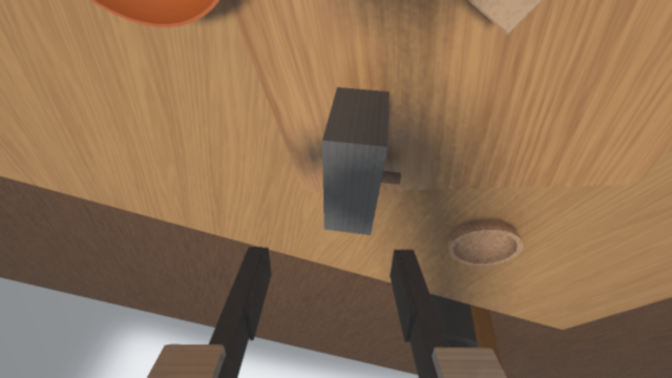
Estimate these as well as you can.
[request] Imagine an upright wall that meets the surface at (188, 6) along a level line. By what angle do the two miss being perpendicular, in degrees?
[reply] 58°
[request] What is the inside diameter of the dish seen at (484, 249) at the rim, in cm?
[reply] 5.5 cm
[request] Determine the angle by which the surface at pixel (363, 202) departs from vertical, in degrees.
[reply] 90°
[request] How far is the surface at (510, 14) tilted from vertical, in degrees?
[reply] 90°
